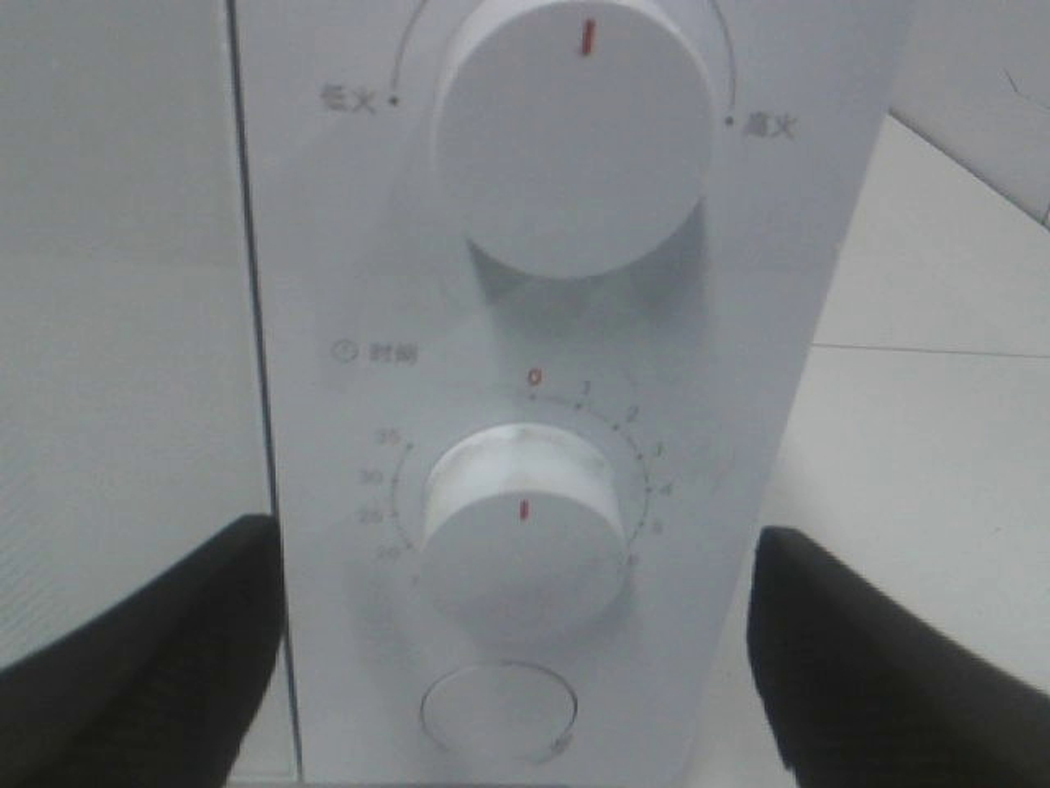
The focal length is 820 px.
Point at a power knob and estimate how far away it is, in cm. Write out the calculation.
Position in the image: (575, 132)
Edges: (437, 139), (707, 139)
Apparent span = 707 - 437 = 270 px
Actual span ≈ 3.2 cm
Depth = focal length · actual span / apparent span = 820 · 3.2 / 270 = 9.7 cm
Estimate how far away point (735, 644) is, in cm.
25.4
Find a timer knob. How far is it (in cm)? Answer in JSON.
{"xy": [522, 550], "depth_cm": 13.2}
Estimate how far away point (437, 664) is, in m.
0.162
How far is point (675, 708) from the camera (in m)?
0.174
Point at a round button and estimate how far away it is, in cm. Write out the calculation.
Position in the image: (496, 710)
Edges: (420, 710), (574, 714)
Apparent span = √((574 - 420)² + (714 - 710)²) = 154 px
Actual span ≈ 3.2 cm
Depth = focal length · actual span / apparent span = 820 · 3.2 / 154 = 17.0 cm
